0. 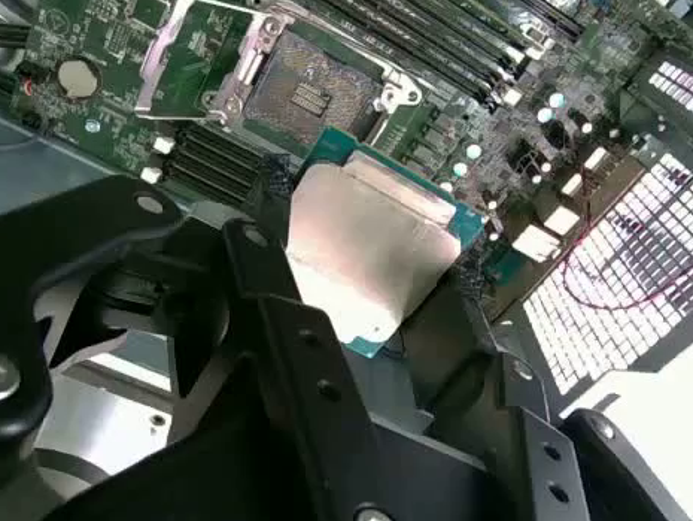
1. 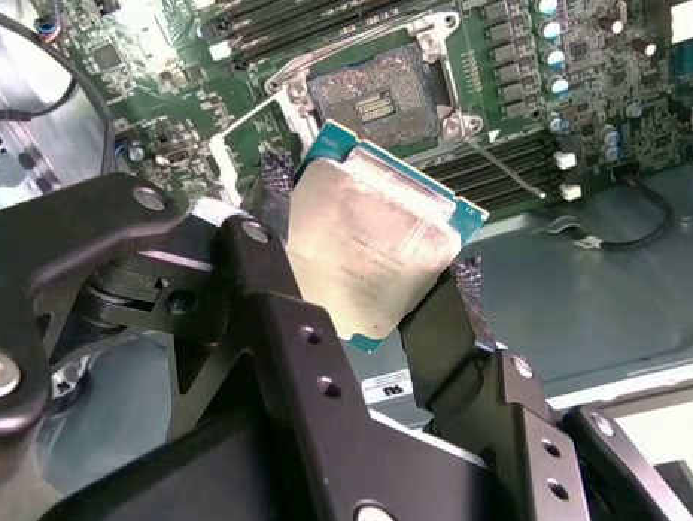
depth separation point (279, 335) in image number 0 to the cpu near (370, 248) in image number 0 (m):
0.063
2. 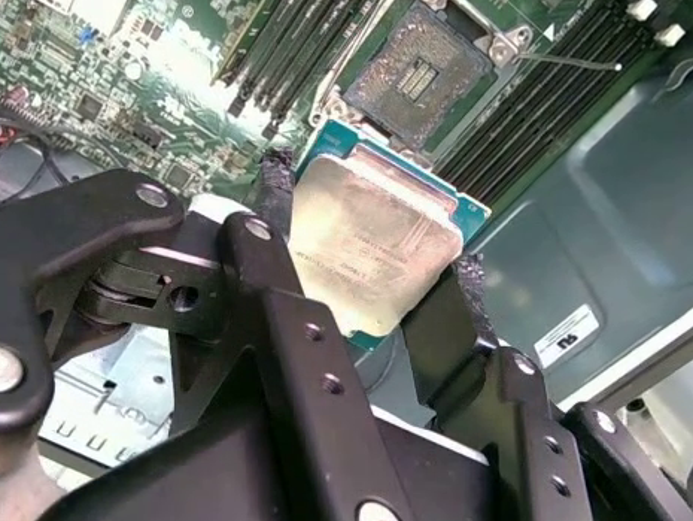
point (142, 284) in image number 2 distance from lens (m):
0.101
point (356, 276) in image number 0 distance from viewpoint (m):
0.148
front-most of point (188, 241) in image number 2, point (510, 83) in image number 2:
point (188, 241) in image number 2
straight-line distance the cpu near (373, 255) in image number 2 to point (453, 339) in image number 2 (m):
0.027
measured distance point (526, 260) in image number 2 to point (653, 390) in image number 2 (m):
0.164
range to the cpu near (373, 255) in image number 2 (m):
0.143
